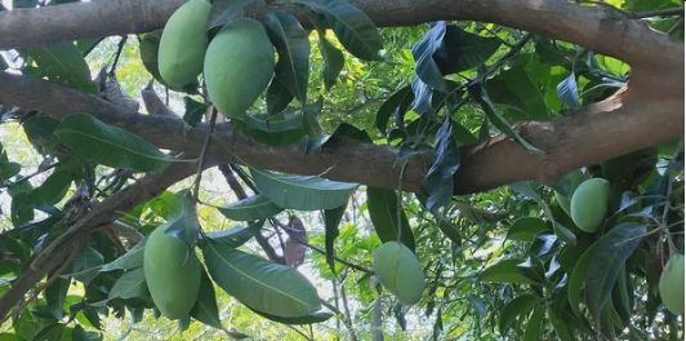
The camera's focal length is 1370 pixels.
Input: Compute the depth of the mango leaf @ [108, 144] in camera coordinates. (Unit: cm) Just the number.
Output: 172
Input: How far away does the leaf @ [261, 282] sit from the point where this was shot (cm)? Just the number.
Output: 160
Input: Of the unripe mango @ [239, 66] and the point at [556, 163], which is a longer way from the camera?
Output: point at [556, 163]
